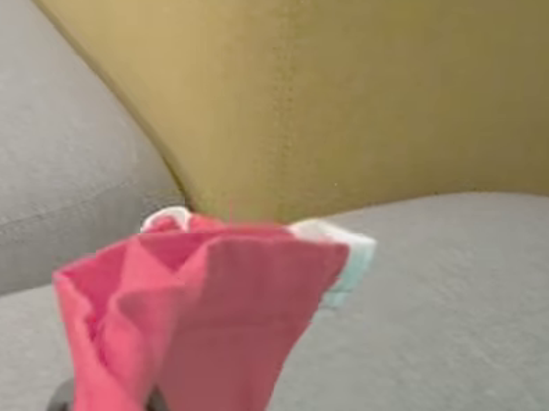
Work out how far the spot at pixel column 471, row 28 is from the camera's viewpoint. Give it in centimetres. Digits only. 45.6
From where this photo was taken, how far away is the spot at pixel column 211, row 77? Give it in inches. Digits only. 18.6
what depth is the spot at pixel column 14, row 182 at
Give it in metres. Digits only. 0.445
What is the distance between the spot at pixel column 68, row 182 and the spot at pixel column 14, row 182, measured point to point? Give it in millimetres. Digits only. 36
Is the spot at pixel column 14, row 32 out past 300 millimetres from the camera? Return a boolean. true
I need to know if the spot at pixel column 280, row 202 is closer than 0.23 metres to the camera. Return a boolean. false
